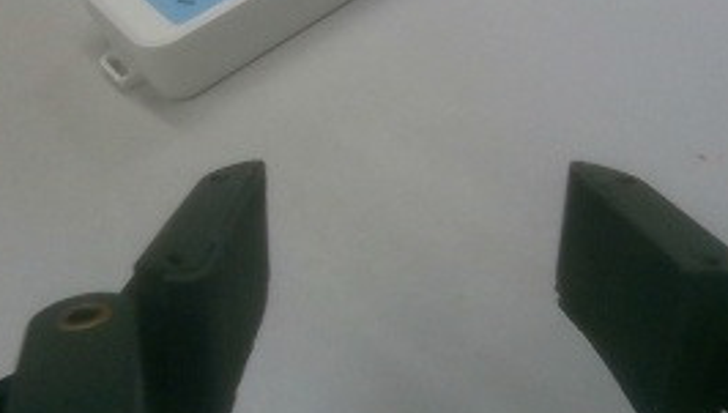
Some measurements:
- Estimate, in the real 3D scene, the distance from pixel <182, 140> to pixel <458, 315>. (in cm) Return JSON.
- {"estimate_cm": 11.9}
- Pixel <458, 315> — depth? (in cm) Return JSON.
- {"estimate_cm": 17.3}
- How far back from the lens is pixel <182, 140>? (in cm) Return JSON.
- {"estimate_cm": 21.9}
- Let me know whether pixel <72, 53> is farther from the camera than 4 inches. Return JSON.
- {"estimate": true}
